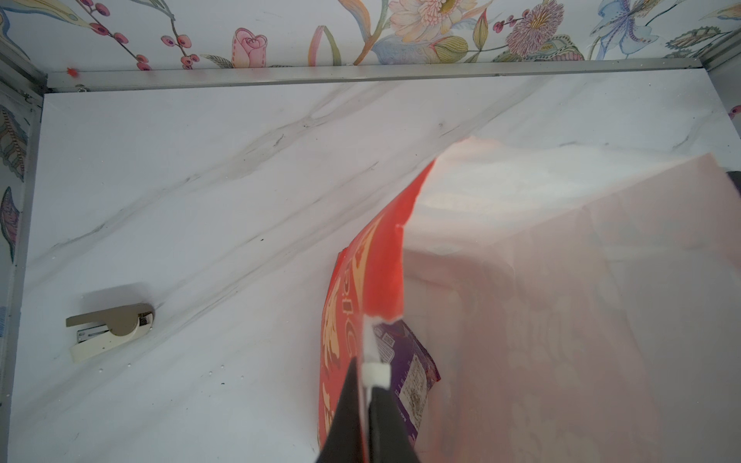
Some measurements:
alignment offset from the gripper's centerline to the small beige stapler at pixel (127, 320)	left by 23.1 centimetres, down by 10.2 centimetres
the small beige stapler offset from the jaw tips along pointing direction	12.3 centimetres
